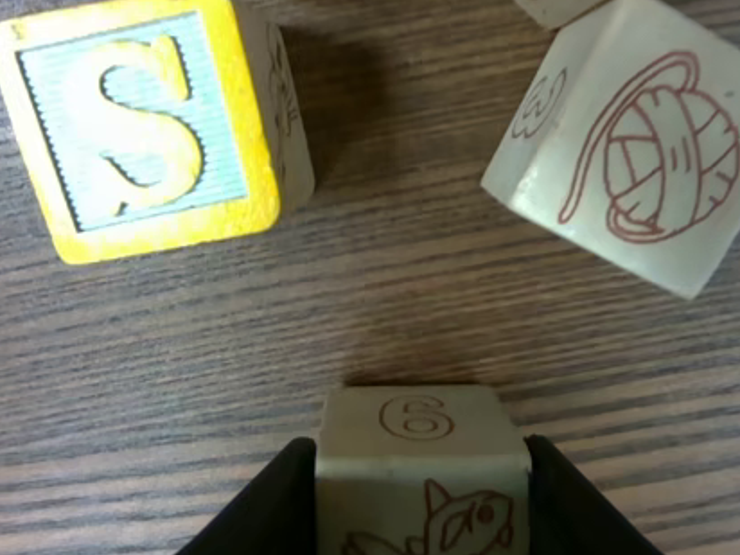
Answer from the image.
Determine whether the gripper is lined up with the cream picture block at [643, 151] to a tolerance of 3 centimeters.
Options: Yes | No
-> No
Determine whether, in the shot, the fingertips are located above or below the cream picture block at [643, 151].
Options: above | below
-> below
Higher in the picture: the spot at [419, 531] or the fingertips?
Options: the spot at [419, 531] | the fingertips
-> the fingertips
